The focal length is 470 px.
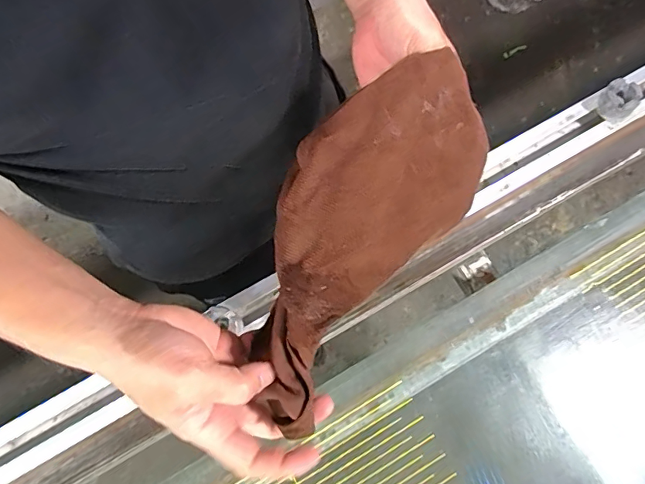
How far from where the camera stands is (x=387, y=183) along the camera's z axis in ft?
1.005

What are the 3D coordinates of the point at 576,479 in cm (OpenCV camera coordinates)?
(24.9, 23.3, 44.5)

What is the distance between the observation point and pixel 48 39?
217mm

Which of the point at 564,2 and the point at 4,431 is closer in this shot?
the point at 4,431

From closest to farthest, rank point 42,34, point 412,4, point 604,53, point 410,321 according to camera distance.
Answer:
point 42,34
point 412,4
point 410,321
point 604,53

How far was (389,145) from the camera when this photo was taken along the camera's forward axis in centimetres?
30.3

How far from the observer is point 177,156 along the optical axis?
35.5cm

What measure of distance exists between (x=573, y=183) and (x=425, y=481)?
36.7 centimetres

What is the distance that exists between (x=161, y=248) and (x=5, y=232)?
0.514ft

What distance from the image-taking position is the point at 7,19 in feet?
0.659

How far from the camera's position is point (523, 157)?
54.7 centimetres

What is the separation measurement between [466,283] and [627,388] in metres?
0.195

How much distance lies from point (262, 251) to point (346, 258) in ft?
1.496

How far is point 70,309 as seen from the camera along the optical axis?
31.7 centimetres

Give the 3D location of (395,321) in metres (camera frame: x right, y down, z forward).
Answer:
(0.209, 0.227, 1.318)

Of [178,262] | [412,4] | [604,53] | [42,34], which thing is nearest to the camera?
[42,34]

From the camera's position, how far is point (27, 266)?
1.069 feet

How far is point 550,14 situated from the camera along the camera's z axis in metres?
1.650

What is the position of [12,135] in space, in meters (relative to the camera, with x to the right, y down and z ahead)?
(-0.160, -0.055, 0.253)

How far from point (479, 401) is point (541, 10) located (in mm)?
1699

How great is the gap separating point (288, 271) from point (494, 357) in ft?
0.958

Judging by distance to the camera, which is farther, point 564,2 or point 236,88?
point 564,2

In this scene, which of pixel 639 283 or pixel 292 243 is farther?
pixel 639 283
